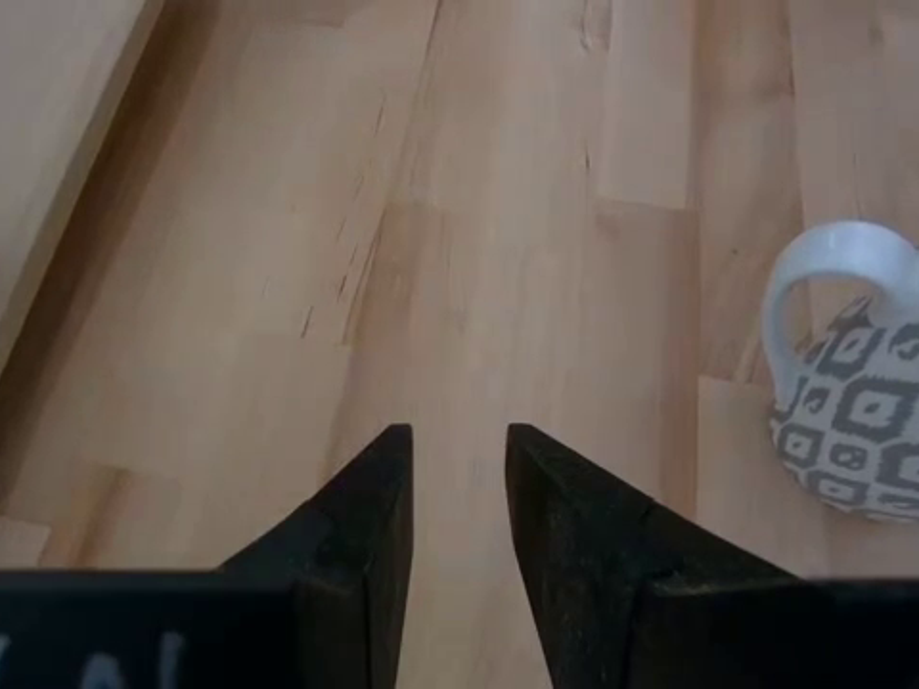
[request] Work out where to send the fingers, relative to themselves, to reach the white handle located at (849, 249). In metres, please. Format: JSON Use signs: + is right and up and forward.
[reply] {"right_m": 0.103, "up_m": 0.026, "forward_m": 0.063}
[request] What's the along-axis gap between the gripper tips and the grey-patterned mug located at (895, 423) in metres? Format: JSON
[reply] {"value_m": 0.053}
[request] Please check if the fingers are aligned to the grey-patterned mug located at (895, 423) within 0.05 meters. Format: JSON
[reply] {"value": false}
